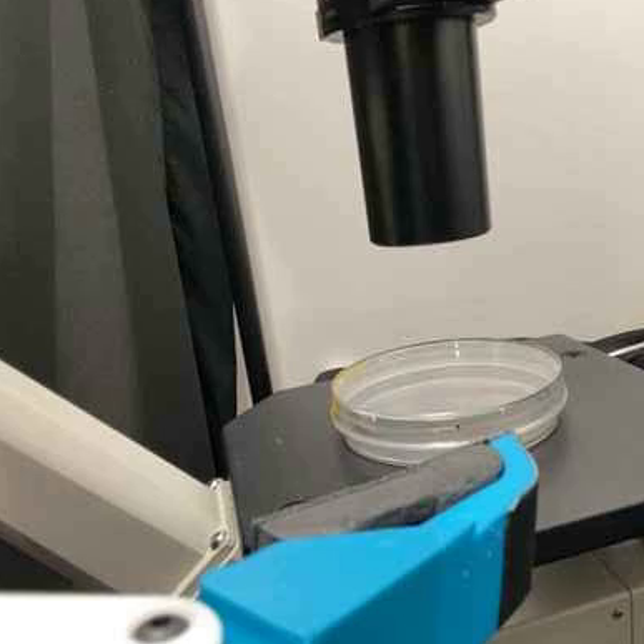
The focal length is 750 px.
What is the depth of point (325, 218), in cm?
97.0
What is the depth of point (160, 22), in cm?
85.8
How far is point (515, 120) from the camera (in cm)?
95.4
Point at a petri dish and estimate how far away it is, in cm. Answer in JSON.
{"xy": [410, 403], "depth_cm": 27.0}
